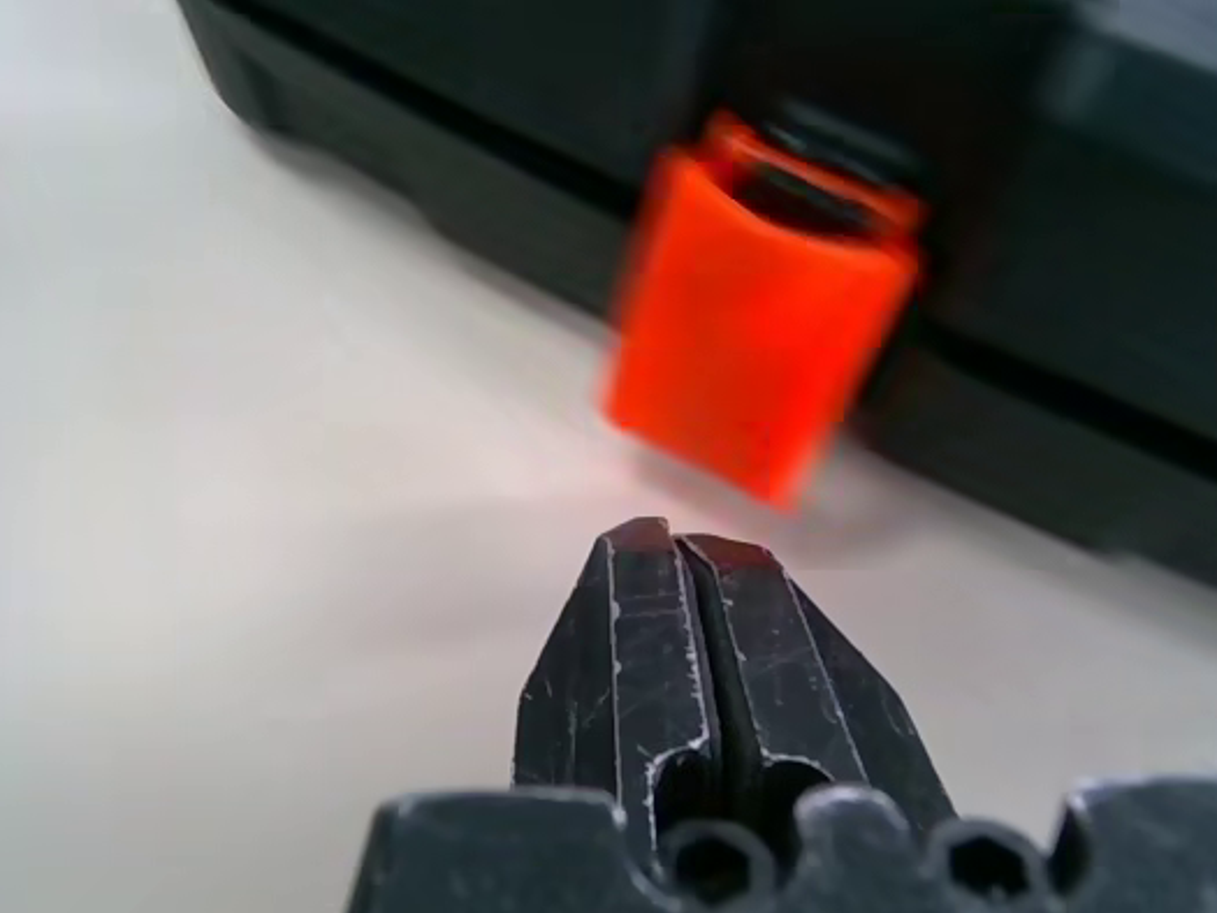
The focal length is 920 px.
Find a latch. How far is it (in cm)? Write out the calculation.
Pixel: (759, 320)
Opposite edges: (672, 453), (817, 163)
Span in the image = √((817 - 672)² + (453 - 163)²) = 324 px
Physical span ≈ 3.6 cm
Depth = focal length × physical span / span in the image = 920 × 3.6 / 324 = 10.2 cm
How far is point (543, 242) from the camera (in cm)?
13.4
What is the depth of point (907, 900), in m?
0.048
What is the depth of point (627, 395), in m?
0.113
